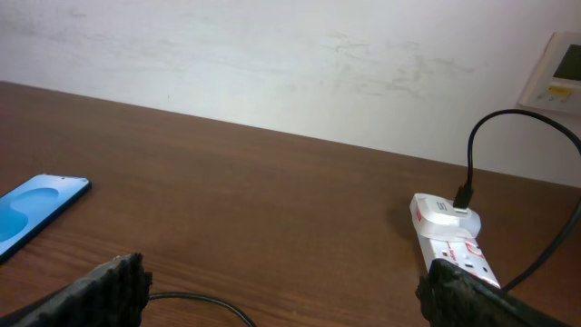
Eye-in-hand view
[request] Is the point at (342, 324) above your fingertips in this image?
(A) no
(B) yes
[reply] (A) no
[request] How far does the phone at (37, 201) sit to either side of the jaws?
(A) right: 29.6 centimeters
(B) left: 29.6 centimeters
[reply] (B) left: 29.6 centimeters
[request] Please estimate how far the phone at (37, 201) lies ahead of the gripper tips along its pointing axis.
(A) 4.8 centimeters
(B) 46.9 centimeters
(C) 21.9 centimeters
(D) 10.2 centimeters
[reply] (C) 21.9 centimeters
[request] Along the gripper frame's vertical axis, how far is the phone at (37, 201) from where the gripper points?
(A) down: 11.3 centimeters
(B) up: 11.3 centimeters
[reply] (A) down: 11.3 centimeters
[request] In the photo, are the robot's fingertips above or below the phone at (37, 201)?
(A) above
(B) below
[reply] (B) below
